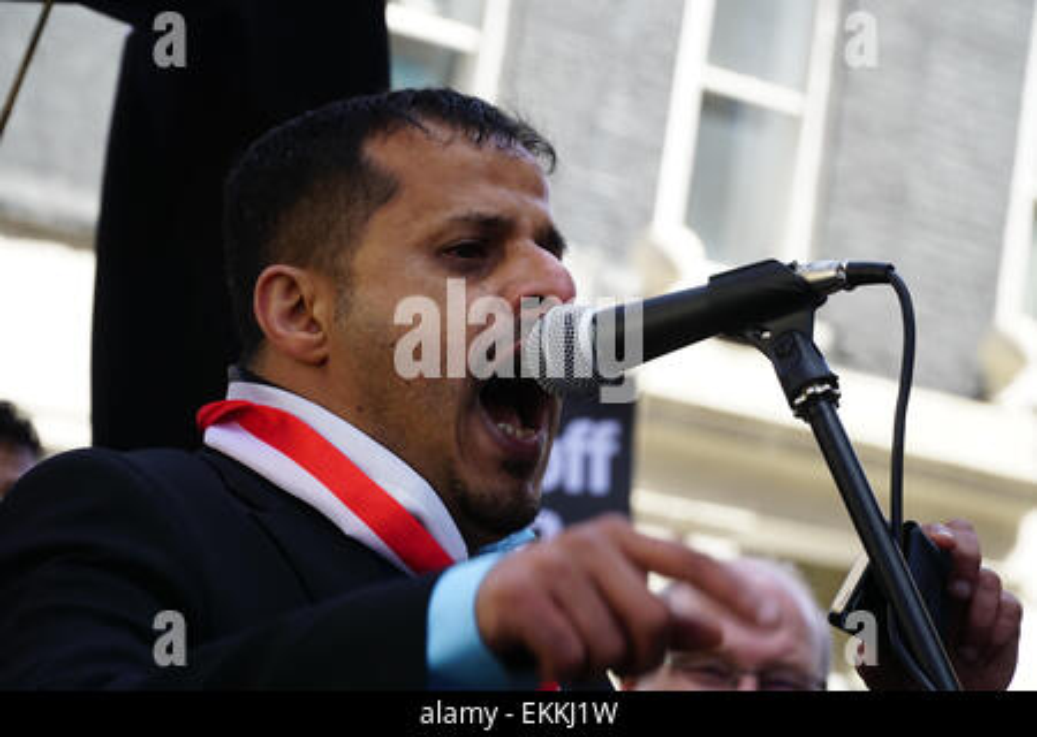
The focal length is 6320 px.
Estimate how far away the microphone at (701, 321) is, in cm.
334.4
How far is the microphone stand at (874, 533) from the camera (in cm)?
330.5
